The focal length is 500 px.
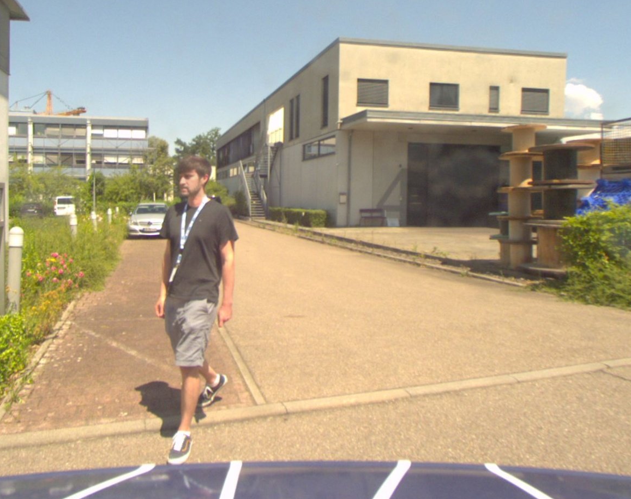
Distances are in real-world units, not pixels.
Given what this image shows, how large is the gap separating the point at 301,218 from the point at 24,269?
19.7 meters

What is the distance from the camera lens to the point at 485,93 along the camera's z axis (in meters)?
26.4

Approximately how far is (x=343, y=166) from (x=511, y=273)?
48.3ft

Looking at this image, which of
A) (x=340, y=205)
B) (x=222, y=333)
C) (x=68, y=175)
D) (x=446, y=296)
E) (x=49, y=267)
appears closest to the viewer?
(x=222, y=333)

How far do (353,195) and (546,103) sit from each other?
38.0ft

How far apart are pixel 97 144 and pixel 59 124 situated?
4.40 meters

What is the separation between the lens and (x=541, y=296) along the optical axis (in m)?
8.76

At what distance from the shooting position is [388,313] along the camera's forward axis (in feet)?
24.5

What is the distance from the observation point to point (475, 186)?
2723cm

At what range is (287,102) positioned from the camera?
32800 millimetres

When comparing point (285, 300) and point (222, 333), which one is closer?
point (222, 333)

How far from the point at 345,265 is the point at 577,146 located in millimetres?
5558

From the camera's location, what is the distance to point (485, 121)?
23.2 m

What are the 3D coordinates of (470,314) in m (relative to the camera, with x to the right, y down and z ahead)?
(2.11, 0.89, 7.60)

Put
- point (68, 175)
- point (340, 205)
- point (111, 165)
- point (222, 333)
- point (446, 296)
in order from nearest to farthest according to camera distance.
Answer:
point (222, 333) → point (446, 296) → point (340, 205) → point (68, 175) → point (111, 165)

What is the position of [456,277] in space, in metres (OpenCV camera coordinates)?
(2.74, 0.53, 10.80)

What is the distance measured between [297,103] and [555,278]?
24143 mm

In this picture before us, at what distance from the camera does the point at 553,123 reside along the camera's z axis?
79.7 ft

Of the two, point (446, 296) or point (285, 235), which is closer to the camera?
point (446, 296)

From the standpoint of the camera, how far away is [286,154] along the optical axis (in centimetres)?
3311

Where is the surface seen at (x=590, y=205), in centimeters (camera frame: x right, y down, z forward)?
(500, -87, 1022)

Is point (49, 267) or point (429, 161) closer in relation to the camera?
point (49, 267)

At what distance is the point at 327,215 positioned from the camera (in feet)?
80.4
